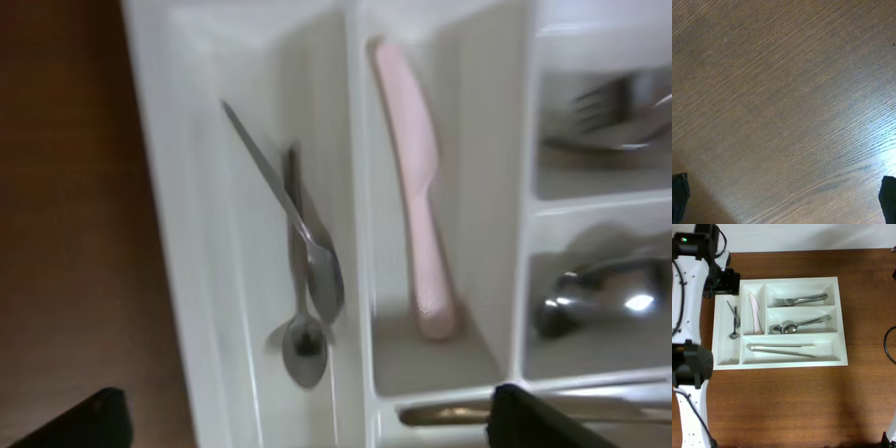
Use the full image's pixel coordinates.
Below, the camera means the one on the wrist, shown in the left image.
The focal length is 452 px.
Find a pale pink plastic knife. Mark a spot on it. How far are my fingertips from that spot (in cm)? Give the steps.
Where the fingertips would meet: at (308, 410), depth: about 9.5 cm
Pale pink plastic knife: at (414, 208), depth: about 26.1 cm
Forward = object depth - fingertip depth = 26.1 - 9.5 = 16.6 cm
Right of the fingertips: about 6.0 cm
Down from the fingertips: about -5.8 cm
Distance = sqrt(forward^2 + right^2 + down^2) = sqrt(16.6^2 + 6.0^2 + (-5.8)^2) = 18.6 cm
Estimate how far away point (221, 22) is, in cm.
20.4
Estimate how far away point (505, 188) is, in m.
0.228
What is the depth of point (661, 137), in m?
0.252
